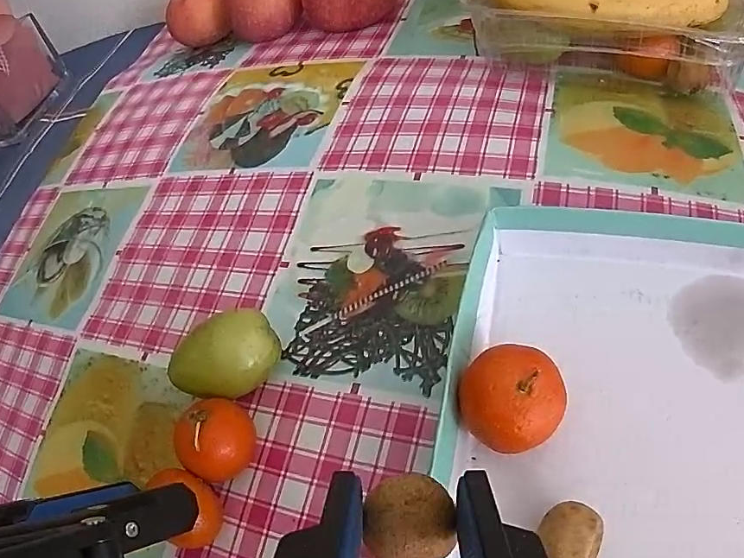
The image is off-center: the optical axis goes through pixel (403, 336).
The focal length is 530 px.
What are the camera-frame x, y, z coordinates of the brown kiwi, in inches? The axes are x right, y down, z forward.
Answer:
0.1, 1.6, 4.7
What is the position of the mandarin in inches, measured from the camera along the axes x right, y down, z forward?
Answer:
1.5, 0.6, 6.9
